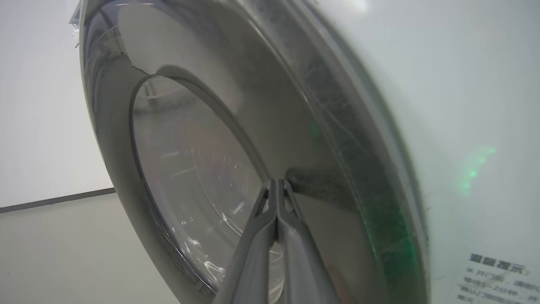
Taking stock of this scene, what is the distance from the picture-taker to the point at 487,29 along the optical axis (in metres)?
0.067

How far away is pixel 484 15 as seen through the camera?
6.5 centimetres

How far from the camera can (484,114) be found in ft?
0.238

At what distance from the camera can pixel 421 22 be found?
75 mm

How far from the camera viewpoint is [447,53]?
0.068 metres

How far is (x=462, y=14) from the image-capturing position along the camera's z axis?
0.067 m
